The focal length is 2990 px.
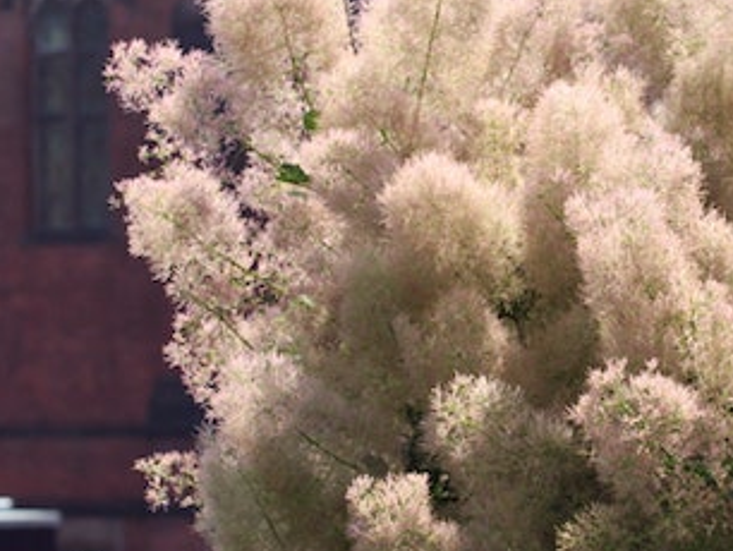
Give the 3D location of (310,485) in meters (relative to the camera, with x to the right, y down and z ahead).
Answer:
(-0.11, 0.39, 5.63)

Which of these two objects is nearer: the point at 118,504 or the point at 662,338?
the point at 662,338

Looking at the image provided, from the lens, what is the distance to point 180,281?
6.21 metres

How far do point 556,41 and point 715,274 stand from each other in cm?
105

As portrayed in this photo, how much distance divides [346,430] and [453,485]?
24 centimetres

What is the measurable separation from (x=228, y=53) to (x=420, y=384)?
3.52 ft

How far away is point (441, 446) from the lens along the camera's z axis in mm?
5281

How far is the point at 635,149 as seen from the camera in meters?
5.60

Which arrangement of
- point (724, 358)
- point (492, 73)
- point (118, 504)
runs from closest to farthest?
point (724, 358), point (492, 73), point (118, 504)

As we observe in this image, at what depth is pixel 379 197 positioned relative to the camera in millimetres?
5603

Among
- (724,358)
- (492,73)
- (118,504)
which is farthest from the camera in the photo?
(118,504)

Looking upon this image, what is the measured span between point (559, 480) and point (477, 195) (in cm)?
59

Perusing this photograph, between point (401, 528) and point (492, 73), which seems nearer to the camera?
point (401, 528)

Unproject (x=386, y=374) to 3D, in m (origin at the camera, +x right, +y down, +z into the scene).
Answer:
(0.04, 0.19, 5.66)

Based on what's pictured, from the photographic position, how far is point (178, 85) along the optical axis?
6428 mm

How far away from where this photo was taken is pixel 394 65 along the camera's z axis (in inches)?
240

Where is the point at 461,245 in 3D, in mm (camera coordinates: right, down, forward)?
(176, -56, 5568)

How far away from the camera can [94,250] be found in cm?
3340

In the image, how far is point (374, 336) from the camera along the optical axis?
18.5ft

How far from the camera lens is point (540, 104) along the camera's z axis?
580 centimetres

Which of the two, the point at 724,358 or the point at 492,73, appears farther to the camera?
the point at 492,73

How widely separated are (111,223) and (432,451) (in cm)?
2825

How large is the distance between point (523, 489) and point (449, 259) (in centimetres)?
55
